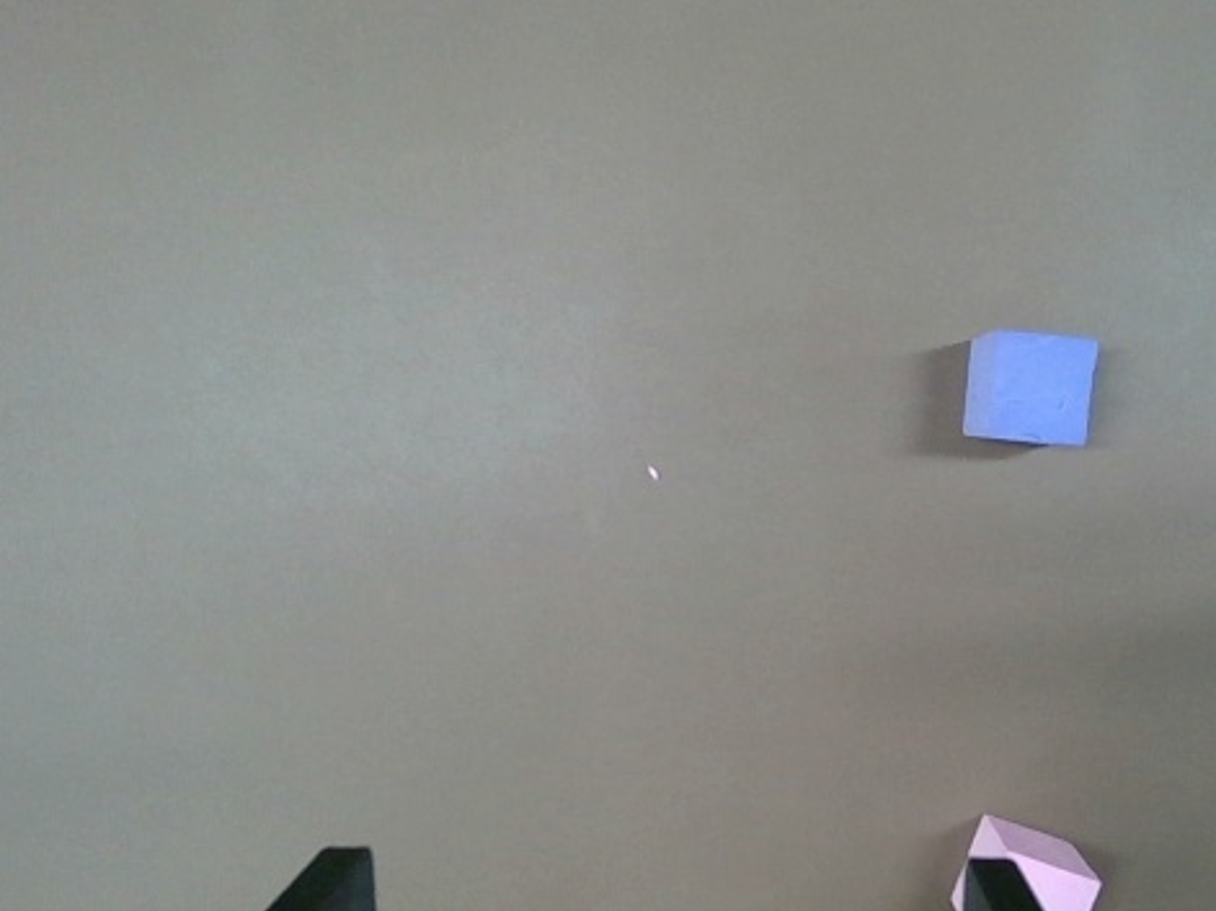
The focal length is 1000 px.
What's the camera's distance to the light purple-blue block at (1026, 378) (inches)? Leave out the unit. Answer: 22.1
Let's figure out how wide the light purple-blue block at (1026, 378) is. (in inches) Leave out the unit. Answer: 2.6
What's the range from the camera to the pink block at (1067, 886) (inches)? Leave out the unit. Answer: 23.2
